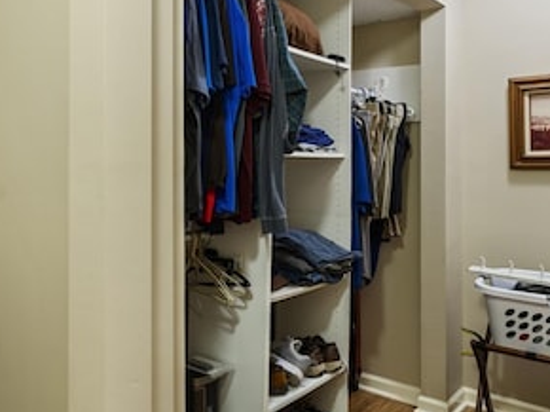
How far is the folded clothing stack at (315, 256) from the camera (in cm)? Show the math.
Edge pixels: (272, 258), (358, 258)
True span ≈ 35.7 cm
Apparent span = 358 - 272 = 86 px
Focal length ≈ 520 px
Depth = focal length · true span / apparent span = 520 · 35.7 / 86 = 215.9 cm
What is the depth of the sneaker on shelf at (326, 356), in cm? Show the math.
Edge pixels: (307, 338), (342, 367)
True span ≈ 19.7 cm
Apparent span = √((342 - 307)² + (367 - 338)²) = 45 px
Depth = focal length · true span / apparent span = 520 · 19.7 / 45 = 227.6 cm
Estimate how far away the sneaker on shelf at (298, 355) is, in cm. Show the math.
Edge pixels: (278, 342), (322, 371)
True span ≈ 22.0 cm
Apparent span = √((322 - 278)² + (371 - 342)²) = 53 px
Depth = focal length · true span / apparent span = 520 · 22.0 / 53 = 215.8 cm
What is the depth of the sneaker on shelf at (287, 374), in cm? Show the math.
Edge pixels: (271, 354), (299, 386)
True span ≈ 16.9 cm
Apparent span = √((299 - 271)² + (386 - 354)²) = 43 px
Depth = focal length · true span / apparent span = 520 · 16.9 / 43 = 204.4 cm
